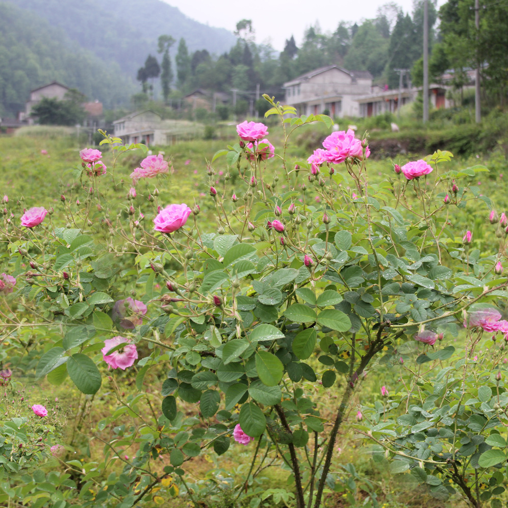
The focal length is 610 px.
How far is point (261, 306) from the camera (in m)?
0.840
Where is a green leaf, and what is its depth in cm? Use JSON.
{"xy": [84, 373], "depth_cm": 83.9}
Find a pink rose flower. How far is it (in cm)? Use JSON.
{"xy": [343, 147], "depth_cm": 86.3}
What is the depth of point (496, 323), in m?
0.852
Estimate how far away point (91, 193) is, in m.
0.892
